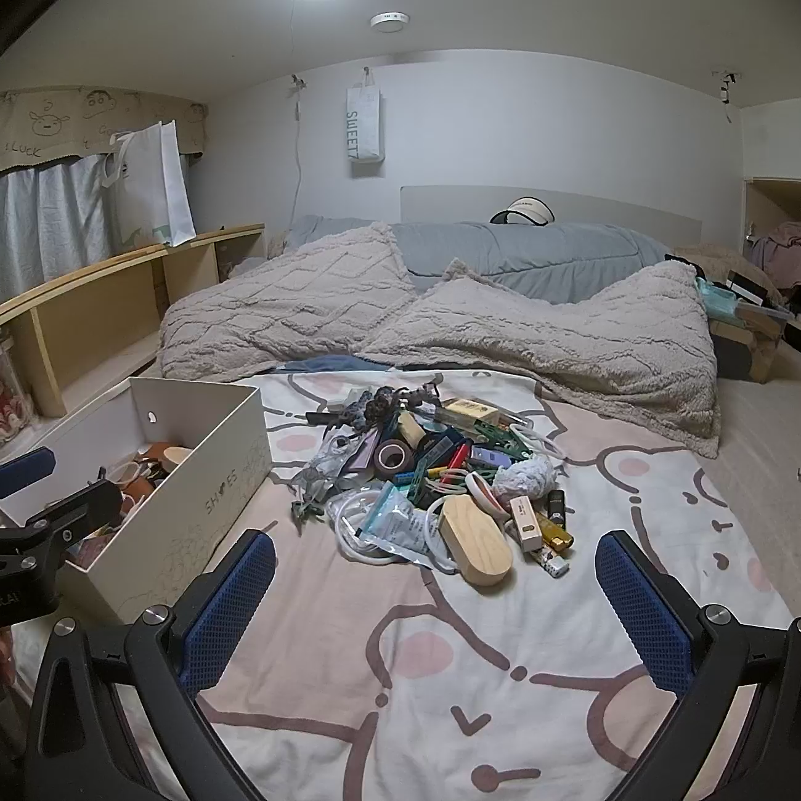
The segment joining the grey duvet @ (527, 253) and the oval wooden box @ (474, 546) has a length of 82.2 centimeters.
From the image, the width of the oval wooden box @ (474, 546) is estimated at 4.7 centimeters.
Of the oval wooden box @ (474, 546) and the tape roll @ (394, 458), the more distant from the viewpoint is the tape roll.
